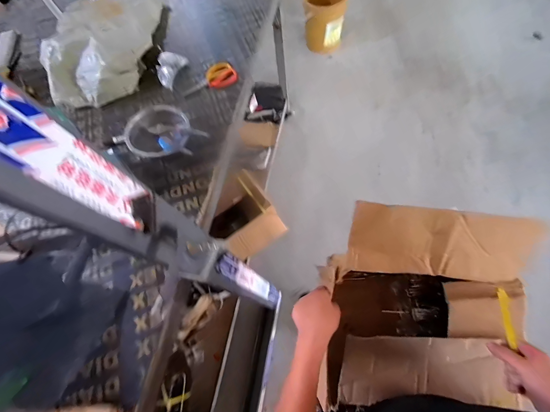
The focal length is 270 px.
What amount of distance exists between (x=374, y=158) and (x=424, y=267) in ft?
5.161

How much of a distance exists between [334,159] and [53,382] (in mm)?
1822

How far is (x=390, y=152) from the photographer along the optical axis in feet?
6.251

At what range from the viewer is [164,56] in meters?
0.966

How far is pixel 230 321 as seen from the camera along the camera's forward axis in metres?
1.275

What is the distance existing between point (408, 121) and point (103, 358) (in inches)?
79.43

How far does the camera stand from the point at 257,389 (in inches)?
46.48

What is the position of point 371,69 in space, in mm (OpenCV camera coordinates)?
(707, -988, 1909)

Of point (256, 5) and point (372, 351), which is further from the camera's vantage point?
point (256, 5)

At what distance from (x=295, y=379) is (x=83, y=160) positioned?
1.382ft

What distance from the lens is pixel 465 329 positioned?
0.514 metres

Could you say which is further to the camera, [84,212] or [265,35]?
[265,35]

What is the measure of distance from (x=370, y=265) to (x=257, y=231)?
2.984 ft

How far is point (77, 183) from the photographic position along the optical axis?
32.8cm

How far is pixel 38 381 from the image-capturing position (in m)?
0.637

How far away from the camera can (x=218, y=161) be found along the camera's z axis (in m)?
0.825

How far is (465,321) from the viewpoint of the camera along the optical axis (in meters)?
0.520

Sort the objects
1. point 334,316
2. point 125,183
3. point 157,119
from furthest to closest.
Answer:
point 157,119, point 334,316, point 125,183

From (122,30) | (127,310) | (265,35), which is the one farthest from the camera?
(265,35)

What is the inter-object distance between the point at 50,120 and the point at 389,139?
1.968 m

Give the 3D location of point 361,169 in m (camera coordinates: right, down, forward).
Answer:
(0.648, -0.274, 1.972)

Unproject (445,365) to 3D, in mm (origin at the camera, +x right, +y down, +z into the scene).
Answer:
(362, 337, 560)
